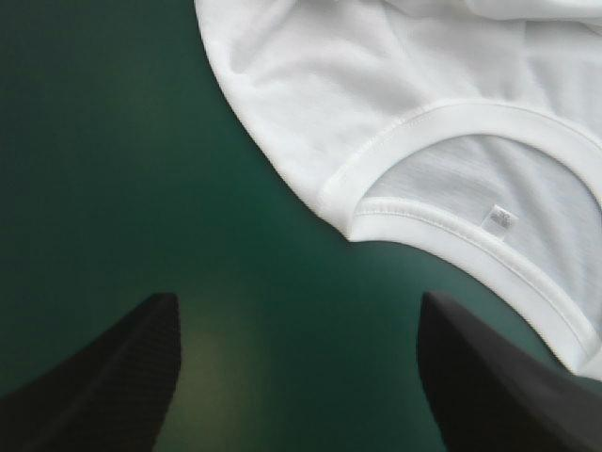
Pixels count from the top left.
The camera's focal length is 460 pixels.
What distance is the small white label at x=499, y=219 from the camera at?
0.27 m.

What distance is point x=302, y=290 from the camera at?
0.28 m.

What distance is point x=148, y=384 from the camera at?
0.10 m.

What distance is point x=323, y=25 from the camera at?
0.31 m.

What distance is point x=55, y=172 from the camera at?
0.33 m.

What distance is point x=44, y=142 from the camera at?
0.33 m.

